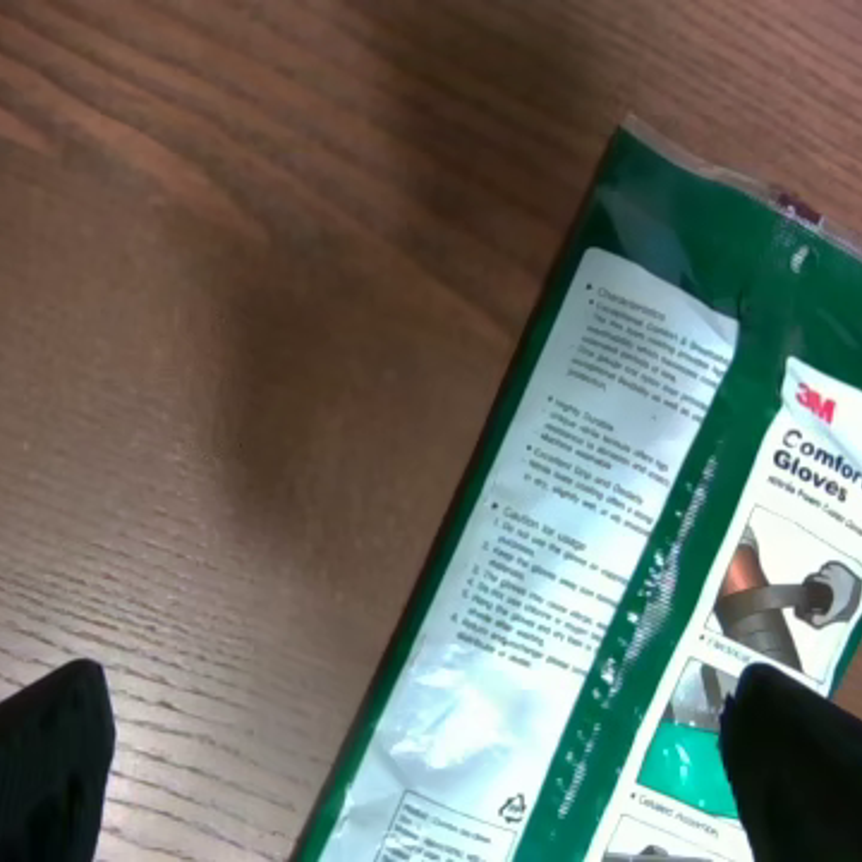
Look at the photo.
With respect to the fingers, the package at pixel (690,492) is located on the right.
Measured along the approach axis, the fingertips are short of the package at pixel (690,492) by 12.3 cm.
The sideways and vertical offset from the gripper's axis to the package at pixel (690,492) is 8.1 cm right and 4.2 cm down.
